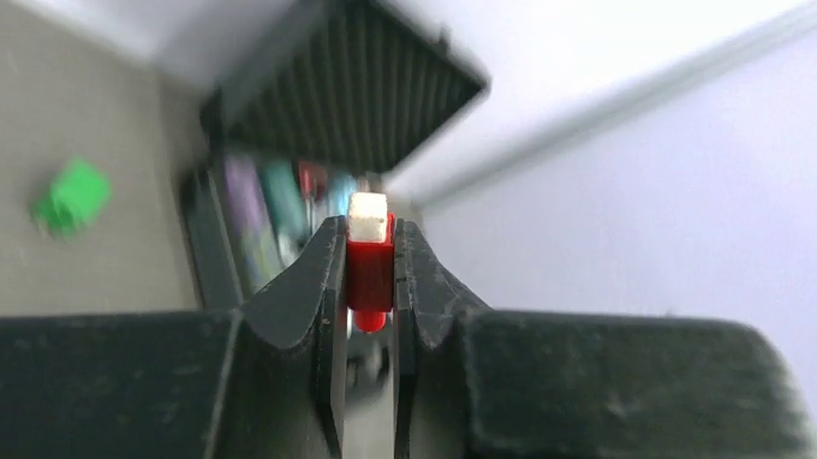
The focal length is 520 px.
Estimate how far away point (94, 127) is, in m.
0.457
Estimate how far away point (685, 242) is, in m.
0.724
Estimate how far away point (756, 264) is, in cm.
66.9
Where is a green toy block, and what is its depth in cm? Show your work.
Location: (66, 212)
Opposite edges: (49, 231), (97, 170)
Apparent size = sqrt((97 - 49)**2 + (231 - 170)**2) = 78 px
True size ~ 5.5 cm
Distance = focal length * true size / apparent size = 520 * 5.5 / 78 = 36.7 cm
